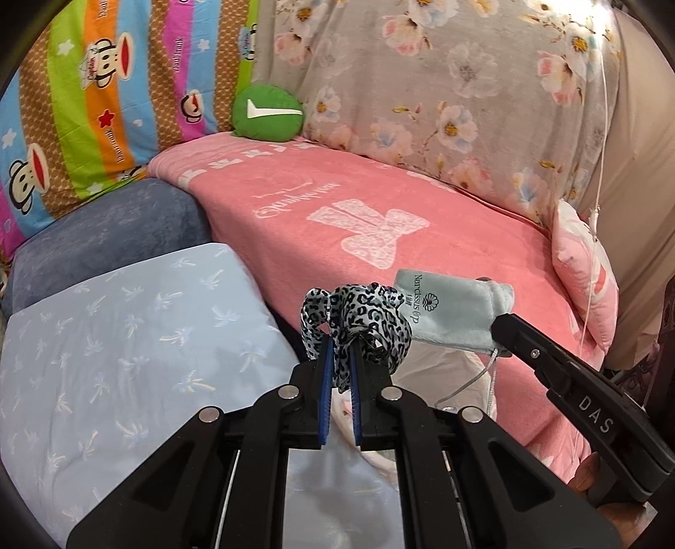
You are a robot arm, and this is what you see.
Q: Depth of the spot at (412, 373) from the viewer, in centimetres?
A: The spot at (412, 373) sits about 46.5 cm away.
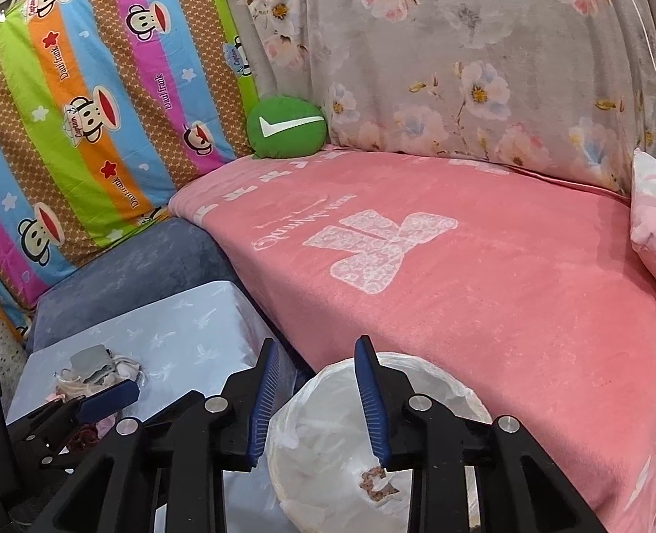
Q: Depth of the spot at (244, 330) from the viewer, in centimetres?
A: The spot at (244, 330) sits about 49.5 cm away.
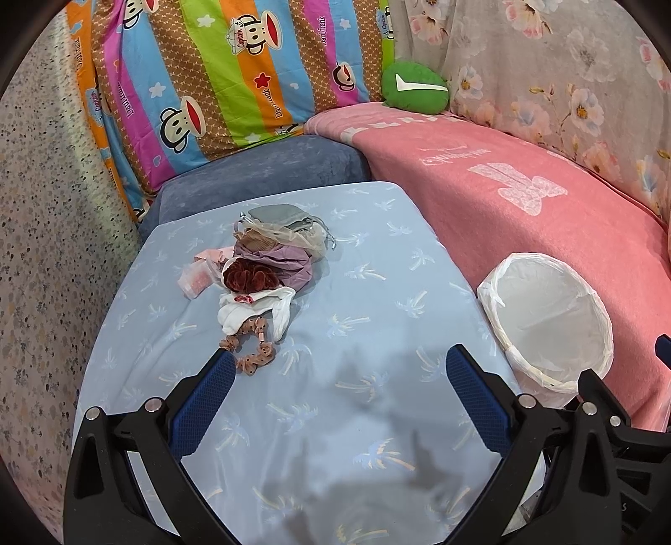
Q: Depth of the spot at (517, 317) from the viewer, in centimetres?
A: The spot at (517, 317) sits about 44.2 cm away.
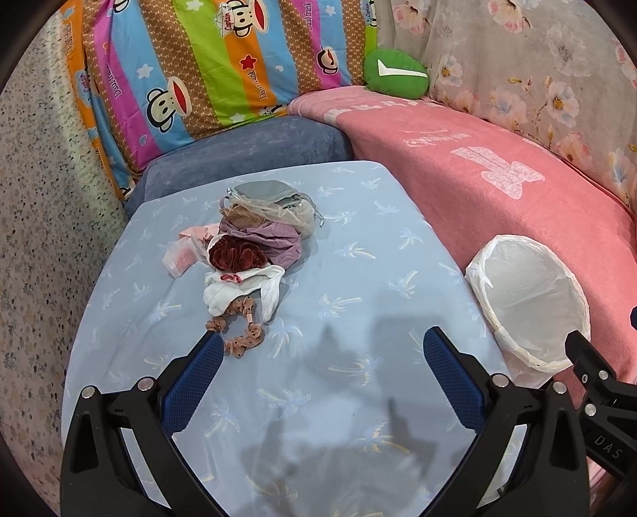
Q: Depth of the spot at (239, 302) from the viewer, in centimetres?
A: The spot at (239, 302) sits about 28.0 cm away.
